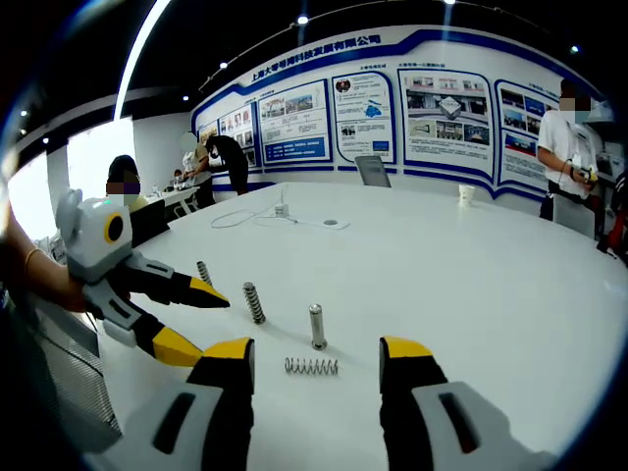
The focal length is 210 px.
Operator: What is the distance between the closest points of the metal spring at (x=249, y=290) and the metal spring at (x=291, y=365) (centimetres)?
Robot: 6.6 cm.
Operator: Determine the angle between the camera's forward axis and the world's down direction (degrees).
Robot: 67 deg.
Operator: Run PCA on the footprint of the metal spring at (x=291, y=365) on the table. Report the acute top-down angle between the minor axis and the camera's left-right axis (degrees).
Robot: 83 deg.
